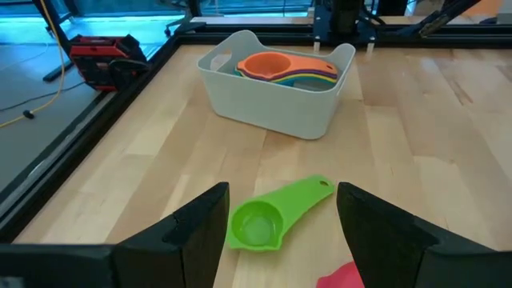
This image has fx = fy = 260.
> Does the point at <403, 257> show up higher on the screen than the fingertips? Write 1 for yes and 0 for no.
0.
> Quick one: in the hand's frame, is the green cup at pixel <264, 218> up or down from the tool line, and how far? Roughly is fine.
Down by 10 cm.
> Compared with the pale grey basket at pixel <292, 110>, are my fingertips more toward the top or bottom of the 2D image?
Bottom.
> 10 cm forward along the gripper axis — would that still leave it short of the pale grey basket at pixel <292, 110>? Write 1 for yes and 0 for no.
1
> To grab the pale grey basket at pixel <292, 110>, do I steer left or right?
Right.
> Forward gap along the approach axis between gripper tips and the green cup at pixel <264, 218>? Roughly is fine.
12 cm.
